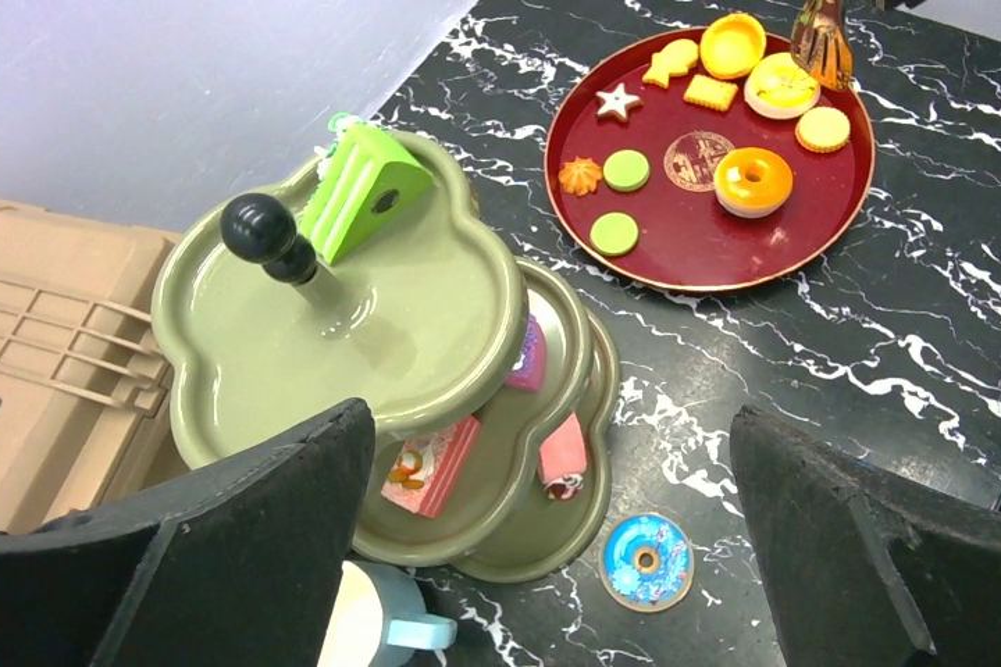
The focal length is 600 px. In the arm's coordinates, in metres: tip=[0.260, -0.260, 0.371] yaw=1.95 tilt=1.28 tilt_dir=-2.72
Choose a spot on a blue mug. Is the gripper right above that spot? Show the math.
Blue mug: at (384, 626)
Spot straight below the gripper: (620, 531)
Error right in the picture: about -0.146 m
Error up in the picture: about -0.063 m
Picture right, in the arm's axes = (cos(yaw), sin(yaw)) = (cos(1.95), sin(1.95)) = (-0.370, 0.929)
Picture up, in the arm's axes = (-sin(yaw), cos(yaw)) = (-0.929, -0.370)
Move = error right * picture right + error up * picture up = -0.146 * (-0.370, 0.929) + (-0.063) * (-0.929, -0.370) = (0.113, -0.112) m
New position = tip + move = (0.260, -0.260) + (0.113, -0.112) = (0.373, -0.372) m
Distance to move = sqrt(0.113^2 + (-0.112)^2) = 0.159 m
Lined up (within 0.02 m)? 0.159 >= 0.02, so no
